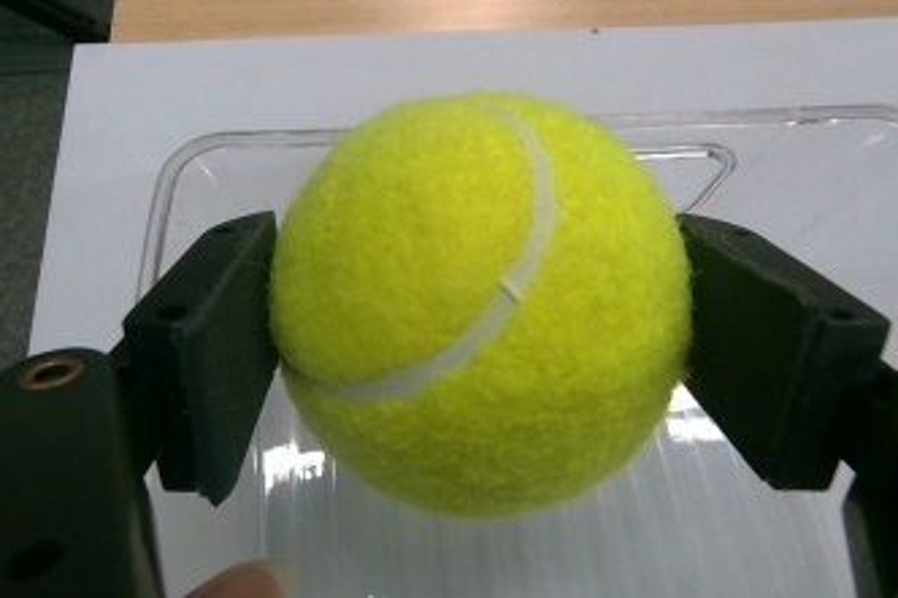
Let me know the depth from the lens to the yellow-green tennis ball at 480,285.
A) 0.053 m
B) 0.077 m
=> B
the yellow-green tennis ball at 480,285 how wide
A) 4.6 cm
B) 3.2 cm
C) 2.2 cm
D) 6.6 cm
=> D
